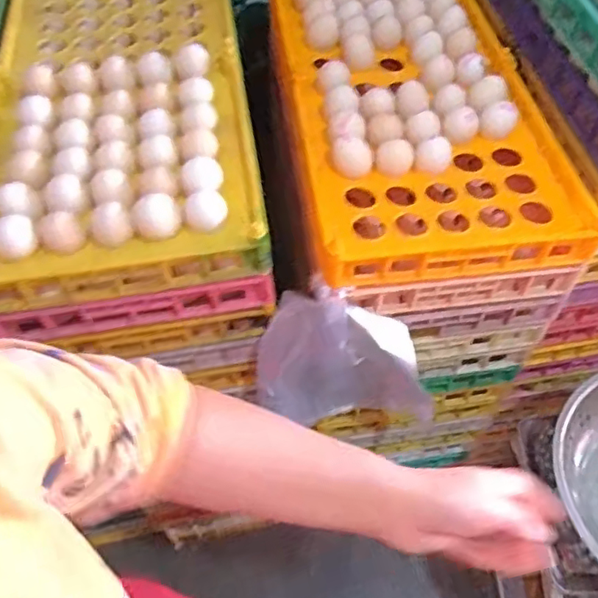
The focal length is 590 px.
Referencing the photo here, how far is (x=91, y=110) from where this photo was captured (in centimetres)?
66.2

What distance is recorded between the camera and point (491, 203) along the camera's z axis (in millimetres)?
646

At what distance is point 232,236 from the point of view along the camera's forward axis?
558 millimetres

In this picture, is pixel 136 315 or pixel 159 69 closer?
pixel 136 315

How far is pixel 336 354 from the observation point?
65.5 centimetres

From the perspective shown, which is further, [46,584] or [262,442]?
[262,442]

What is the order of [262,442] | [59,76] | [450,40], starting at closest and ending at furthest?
[262,442] → [59,76] → [450,40]

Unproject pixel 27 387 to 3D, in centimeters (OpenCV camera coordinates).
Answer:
(-13.5, 4.4, 29.8)

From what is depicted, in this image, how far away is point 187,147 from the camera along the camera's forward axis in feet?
2.016

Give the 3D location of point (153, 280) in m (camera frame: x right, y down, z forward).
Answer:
(-0.142, -0.019, 0.575)

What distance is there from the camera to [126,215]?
1.831ft

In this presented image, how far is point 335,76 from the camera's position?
0.697 metres

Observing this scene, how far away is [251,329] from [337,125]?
249 millimetres

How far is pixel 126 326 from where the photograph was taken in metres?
0.621

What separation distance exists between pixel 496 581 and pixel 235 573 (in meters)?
0.507

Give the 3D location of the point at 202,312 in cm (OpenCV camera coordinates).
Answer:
(-10.2, 1.4, 62.6)

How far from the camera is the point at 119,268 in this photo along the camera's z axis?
21.20 inches

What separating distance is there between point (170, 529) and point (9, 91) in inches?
35.61

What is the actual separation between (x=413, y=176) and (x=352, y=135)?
8.3 centimetres

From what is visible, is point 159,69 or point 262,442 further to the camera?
point 159,69

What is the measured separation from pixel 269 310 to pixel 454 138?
0.990 feet

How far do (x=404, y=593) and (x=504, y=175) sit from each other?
88.5 centimetres

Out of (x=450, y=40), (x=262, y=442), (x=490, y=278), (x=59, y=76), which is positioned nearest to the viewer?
(x=262, y=442)
